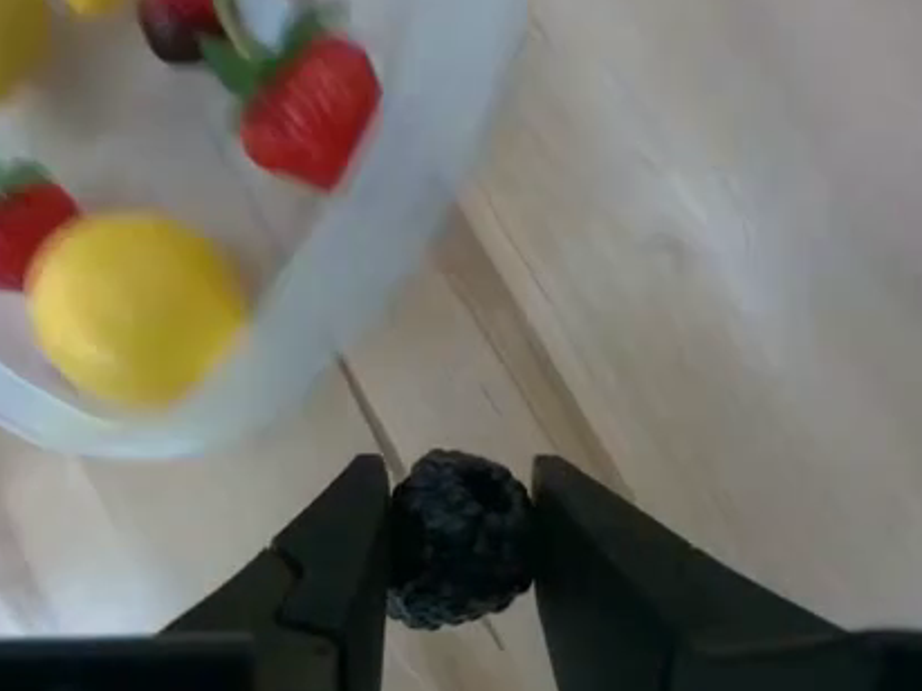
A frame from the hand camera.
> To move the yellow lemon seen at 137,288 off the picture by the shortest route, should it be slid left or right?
Left
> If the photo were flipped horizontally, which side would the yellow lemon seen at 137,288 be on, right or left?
Right
